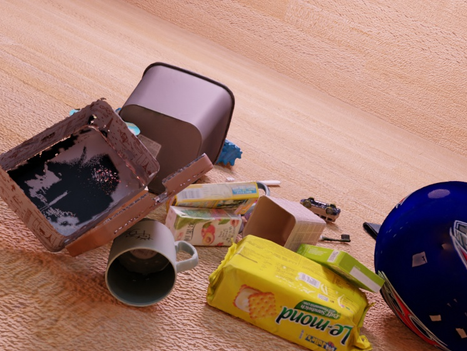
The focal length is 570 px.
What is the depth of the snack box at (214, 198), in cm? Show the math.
Opposite edges: (171, 201), (258, 198)
Actual size ≈ 14.6 cm
Apparent size = √((258 − 171)² + (201 − 198)²) = 87 px
Depth = focal length × actual size / apparent size = 570 × 14.6 / 87 = 95.7 cm
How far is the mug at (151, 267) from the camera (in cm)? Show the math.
Opposite edges: (171, 233), (112, 295)
Actual size ≈ 11.0 cm
Apparent size = √((171 − 112)² + (295 − 233)²) = 86 px
Depth = focal length × actual size / apparent size = 570 × 11.0 / 86 = 72.9 cm
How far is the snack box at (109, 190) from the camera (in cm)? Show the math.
Opposite edges: (64, 185), (143, 185)
Actual size ≈ 12.1 cm
Apparent size = 143 − 64 = 79 px
Depth = focal length × actual size / apparent size = 570 × 12.1 / 79 = 87.3 cm
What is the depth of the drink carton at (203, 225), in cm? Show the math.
Opposite edges: (164, 223), (241, 229)
Actual size ≈ 12.4 cm
Apparent size = √((241 − 164)² + (229 − 223)²) = 77 px
Depth = focal length × actual size / apparent size = 570 × 12.4 / 77 = 91.8 cm
